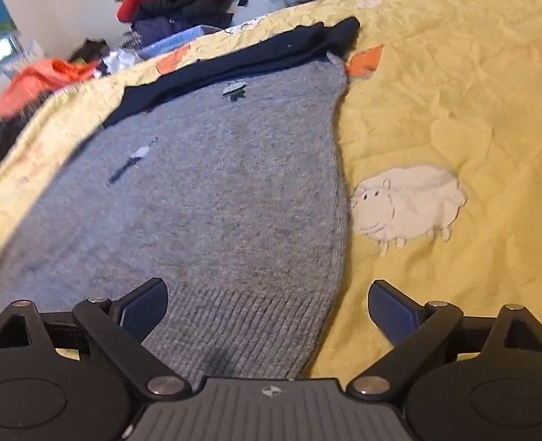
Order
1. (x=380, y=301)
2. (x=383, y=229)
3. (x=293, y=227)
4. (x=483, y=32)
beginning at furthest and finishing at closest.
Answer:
(x=483, y=32)
(x=293, y=227)
(x=383, y=229)
(x=380, y=301)

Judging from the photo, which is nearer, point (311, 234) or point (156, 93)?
point (311, 234)

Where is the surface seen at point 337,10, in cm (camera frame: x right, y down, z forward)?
(12.6, -39.5, 57.0)

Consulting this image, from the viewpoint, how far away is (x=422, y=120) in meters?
0.242

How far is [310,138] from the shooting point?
27.4cm

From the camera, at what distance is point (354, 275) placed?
17.2cm

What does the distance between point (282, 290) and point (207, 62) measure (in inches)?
17.95

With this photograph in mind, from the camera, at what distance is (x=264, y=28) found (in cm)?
62.7

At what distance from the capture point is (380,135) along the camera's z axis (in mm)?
248

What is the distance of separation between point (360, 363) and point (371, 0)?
654 millimetres

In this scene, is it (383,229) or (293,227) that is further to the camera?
(293,227)

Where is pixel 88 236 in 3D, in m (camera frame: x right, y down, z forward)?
(-0.171, 0.017, 0.297)

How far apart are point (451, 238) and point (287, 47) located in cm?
38.0

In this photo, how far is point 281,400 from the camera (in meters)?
0.055

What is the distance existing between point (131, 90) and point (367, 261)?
22.54 inches

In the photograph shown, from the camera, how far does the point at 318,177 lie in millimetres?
237

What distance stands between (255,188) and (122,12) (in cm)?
208.2

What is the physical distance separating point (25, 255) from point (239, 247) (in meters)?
0.279

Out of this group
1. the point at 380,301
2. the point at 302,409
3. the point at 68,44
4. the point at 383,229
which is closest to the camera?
the point at 302,409

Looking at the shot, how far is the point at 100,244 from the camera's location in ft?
0.923

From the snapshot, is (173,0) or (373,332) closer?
(373,332)

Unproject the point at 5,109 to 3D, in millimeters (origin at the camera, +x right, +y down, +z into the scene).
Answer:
(-1028, -412, 1017)

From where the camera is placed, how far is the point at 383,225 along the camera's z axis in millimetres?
187
